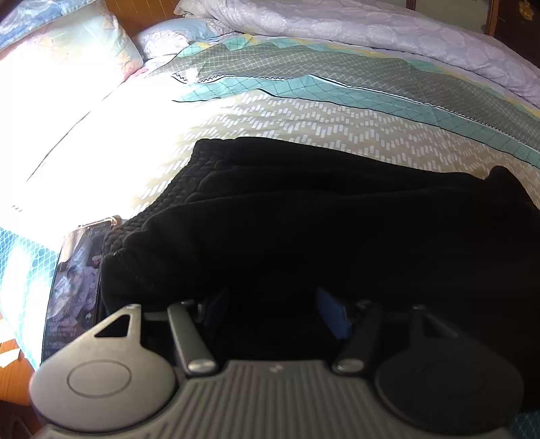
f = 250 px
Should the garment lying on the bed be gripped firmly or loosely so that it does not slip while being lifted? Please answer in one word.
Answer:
Firmly
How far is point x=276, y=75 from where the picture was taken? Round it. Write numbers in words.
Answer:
Thirty-nine centimetres.
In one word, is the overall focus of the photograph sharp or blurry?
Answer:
Sharp
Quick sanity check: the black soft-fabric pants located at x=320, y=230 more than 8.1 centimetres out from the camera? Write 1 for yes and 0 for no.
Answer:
1
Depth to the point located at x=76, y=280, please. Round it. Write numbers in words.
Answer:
Seventeen centimetres.
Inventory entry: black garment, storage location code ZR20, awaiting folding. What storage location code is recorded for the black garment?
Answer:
ZR20
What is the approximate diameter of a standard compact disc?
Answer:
About 12 centimetres
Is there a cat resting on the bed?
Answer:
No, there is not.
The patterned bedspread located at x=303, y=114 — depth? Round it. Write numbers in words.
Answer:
Thirty-one centimetres.
